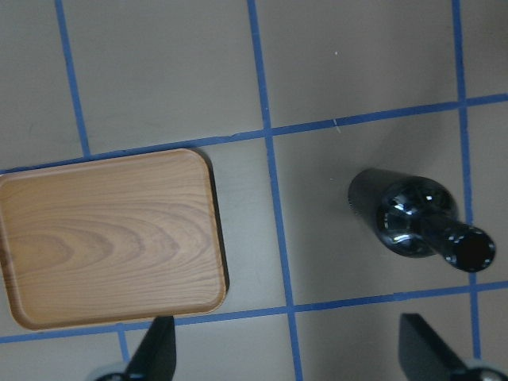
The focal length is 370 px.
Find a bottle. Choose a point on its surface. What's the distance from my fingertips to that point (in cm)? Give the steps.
Where the fingertips would meet: at (284, 323), depth: about 16.0 cm
Bottle: at (409, 210), depth: about 30.4 cm
Forward = object depth - fingertip depth = 30.4 - 16.0 = 14.4 cm
Right of the fingertips: about 11.5 cm
Down from the fingertips: about -4.1 cm
Straight-line distance = sqrt(forward^2 + right^2 + down^2) = sqrt(14.4^2 + 11.5^2 + (-4.1)^2) = 18.9 cm
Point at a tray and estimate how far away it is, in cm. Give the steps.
Position in the image: (109, 240)
Opposite edges: (98, 161), (120, 320)
Size in pixels = sqrt((120 - 98)^2 + (320 - 161)^2) = 161 px
True size: about 22.3 cm
Depth = focal length * true size / size in pixels = 370 * 22.3 / 161 = 51.2 cm
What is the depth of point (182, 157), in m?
0.477
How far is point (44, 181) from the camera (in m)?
0.494
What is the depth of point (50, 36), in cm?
46.9
